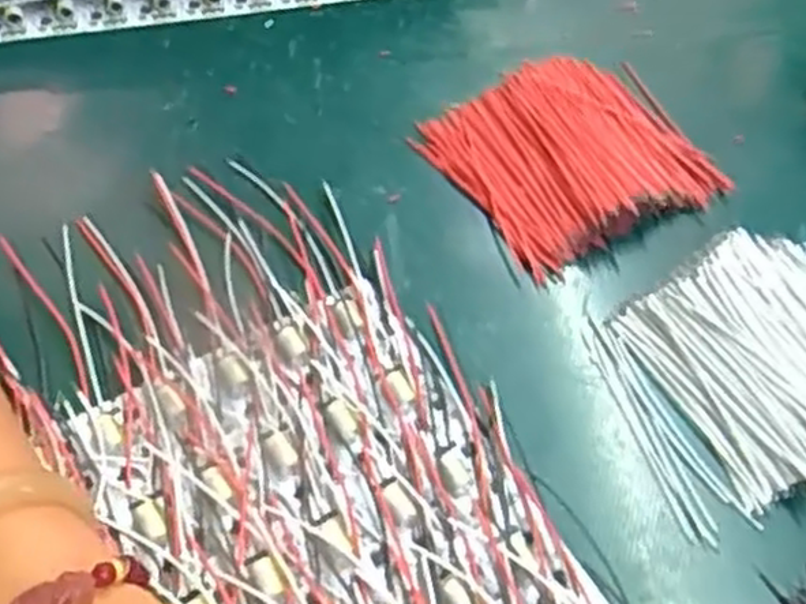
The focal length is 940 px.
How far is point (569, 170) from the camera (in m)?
0.380
